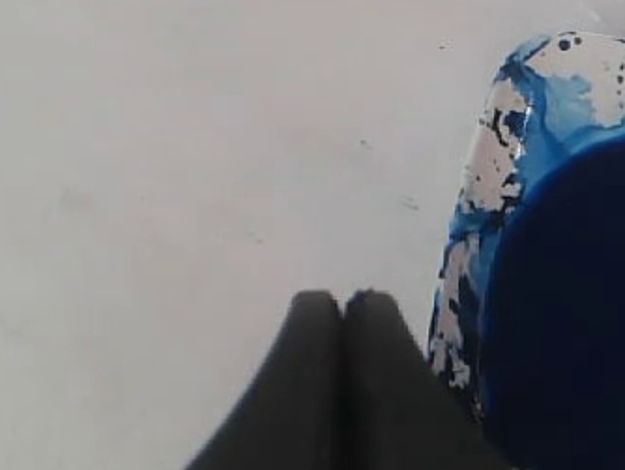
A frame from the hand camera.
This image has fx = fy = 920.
claw tip to the paint dish at 483,176 distance:
19.3 centimeters
